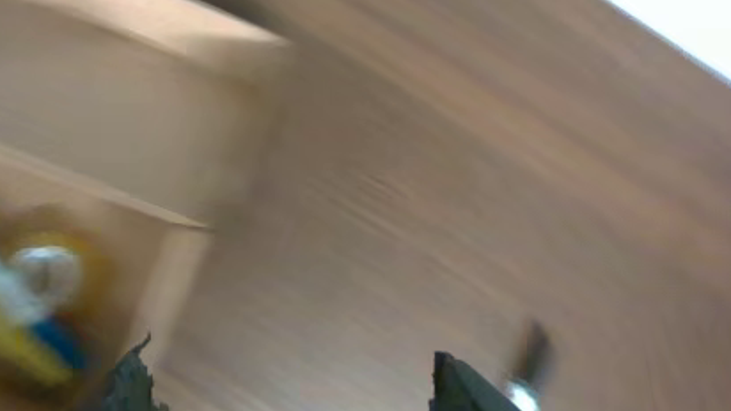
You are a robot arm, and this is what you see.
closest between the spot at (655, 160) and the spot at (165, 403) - The spot at (165, 403)
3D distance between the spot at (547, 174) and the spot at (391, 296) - 148 mm
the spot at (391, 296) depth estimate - 410 mm
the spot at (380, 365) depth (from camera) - 405 mm
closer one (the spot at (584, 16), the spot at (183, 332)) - The spot at (183, 332)
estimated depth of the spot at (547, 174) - 443 mm
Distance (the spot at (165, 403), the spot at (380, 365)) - 146 mm
